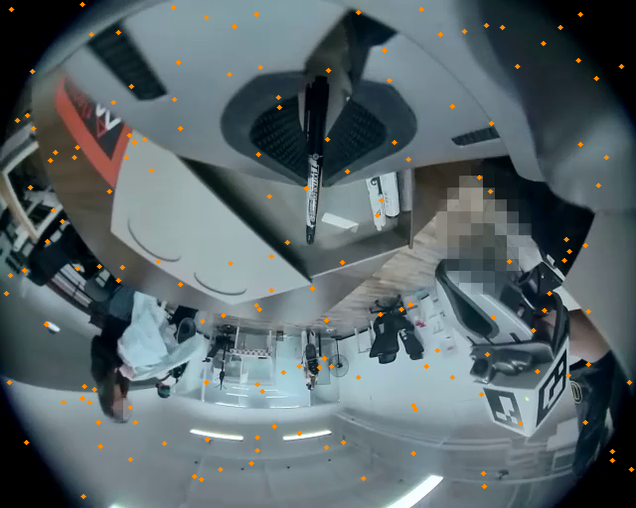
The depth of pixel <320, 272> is 8 inches.
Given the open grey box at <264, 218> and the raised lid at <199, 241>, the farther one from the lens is the open grey box.
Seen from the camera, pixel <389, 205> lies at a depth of 6 inches.
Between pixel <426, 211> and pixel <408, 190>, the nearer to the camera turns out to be pixel <408, 190>.
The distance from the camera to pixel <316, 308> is 16 inches.
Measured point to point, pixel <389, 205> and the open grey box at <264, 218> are 5 inches apart.
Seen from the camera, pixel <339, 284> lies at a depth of 12 inches.
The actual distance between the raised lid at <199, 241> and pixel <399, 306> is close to 130 inches.
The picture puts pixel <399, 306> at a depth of 106 inches.
